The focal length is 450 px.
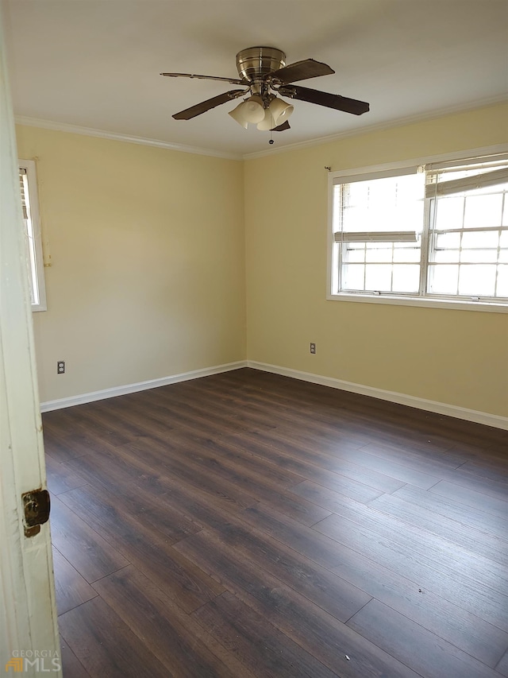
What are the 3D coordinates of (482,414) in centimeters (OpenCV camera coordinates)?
(193, 64, 382)

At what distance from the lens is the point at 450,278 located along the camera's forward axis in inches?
157

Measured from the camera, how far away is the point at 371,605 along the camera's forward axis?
1890mm

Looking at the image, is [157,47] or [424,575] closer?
[424,575]

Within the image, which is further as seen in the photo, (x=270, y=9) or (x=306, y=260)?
(x=306, y=260)

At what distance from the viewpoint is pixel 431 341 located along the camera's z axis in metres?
4.07

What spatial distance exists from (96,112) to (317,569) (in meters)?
3.66

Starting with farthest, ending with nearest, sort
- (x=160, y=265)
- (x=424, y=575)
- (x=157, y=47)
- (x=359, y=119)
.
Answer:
1. (x=160, y=265)
2. (x=359, y=119)
3. (x=157, y=47)
4. (x=424, y=575)

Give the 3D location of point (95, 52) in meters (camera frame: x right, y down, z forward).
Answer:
(-0.90, -1.62, 2.56)

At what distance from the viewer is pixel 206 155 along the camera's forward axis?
16.8ft

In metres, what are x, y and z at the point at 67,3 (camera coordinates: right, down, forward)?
(-0.85, -1.53, 2.07)

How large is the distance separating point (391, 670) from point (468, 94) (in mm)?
3614

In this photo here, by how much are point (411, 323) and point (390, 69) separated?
214 centimetres

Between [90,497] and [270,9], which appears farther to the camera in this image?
[90,497]

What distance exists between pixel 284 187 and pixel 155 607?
14.3 feet

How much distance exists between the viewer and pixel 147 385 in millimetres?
4965

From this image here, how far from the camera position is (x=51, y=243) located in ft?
13.5

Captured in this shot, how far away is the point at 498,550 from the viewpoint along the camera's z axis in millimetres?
2225

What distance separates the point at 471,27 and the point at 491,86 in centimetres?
102

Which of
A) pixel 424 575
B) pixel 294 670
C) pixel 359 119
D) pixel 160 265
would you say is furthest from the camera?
pixel 160 265

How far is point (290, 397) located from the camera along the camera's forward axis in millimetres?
4633

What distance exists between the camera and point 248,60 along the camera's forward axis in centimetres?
257

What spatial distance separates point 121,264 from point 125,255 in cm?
10
